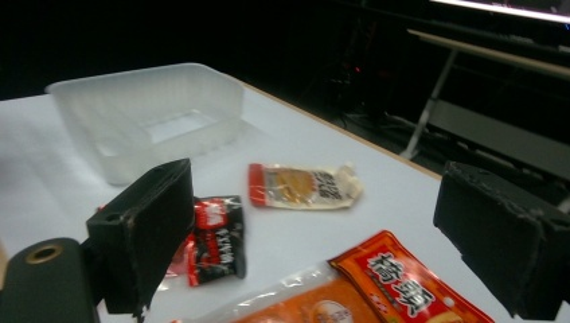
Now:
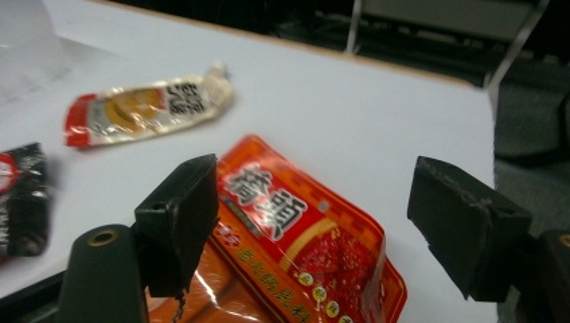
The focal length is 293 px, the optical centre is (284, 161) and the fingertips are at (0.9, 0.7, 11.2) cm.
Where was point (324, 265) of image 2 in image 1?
out of view
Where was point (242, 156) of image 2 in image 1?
[378, 245]
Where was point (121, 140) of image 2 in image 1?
[284, 206]
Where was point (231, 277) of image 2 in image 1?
out of view
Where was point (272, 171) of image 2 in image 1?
[404, 263]
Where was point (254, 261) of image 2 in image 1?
out of view
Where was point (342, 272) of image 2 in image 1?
out of view
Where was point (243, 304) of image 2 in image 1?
out of view
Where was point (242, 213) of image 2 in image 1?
[384, 289]
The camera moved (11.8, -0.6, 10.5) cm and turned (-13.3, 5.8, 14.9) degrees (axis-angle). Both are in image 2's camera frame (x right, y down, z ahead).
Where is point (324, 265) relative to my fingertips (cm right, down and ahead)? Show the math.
Match in image 1: out of view, so can't triangulate
Depth by eye ≈ 17.3 cm
Right of the camera = (x - centre x) × depth / focal length = (324 - 284) × 17.3 / 293 = 2.4 cm
Down from the camera = (y - centre y) × depth / focal length = (265 - 161) × 17.3 / 293 = 6.1 cm
Offset = (right, down, depth) - fingertips = (2.4, 6.1, 17.3) - (0.9, 0.7, 11.2) = (1.5, 5.4, 6.1) cm
Would closing now pinch that exact spot? no
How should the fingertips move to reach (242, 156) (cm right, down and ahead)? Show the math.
Match in image 1: (378, 245)
Lens distortion: small
Corrected for the turn = (378, 245) rotated by (13.3, -5.8, -14.9) degrees = (353, 153)
Parallax in x = 353 - 242 = 111 px
Pixels from centre = 353 - 284 = 69 px
Depth = (focal length × move right - pixels from centre × move ahead) / parallax = (293 × 11.8 - 69 × 10.5) / 111 = (3457.4 - 724.5) / 111 = 2732.9 / 111 = 24.6 cm
Right of the camera = (x - centre x) × depth / focal length = (242 - 284) × 24.6 / 293 = -3.5 cm
Down from the camera = (y - centre y) × depth / focal length = (156 - 161) × 24.6 / 293 = -0.4 cm
Offset = (right, down, depth) - fingertips = (-3.5, -0.4, 24.6) - (0.9, 0.7, 11.2) = (-4.4, -1.1, 13.4) cm
Would closing now pinch that exact spot? no
